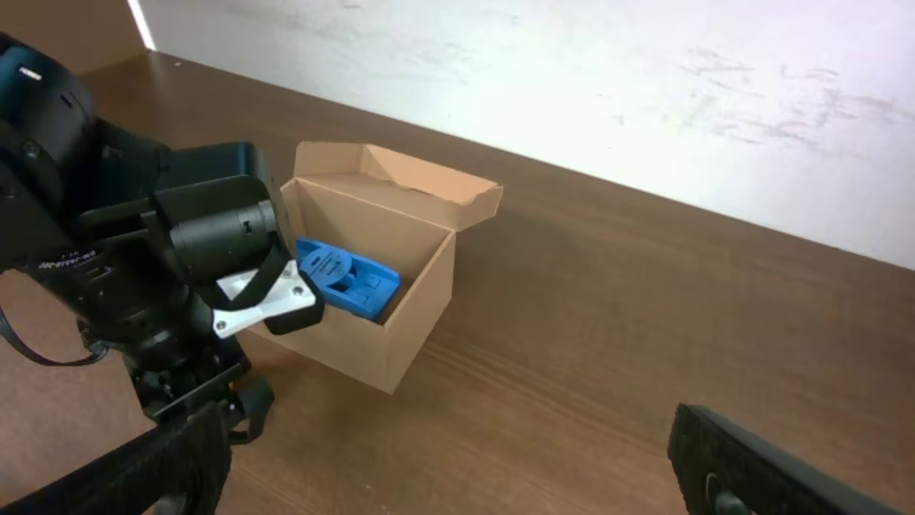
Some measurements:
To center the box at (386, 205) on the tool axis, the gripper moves 7.2cm left and 8.1cm down.
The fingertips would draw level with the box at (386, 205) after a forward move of 38.8cm.
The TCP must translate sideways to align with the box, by 7.2cm left.
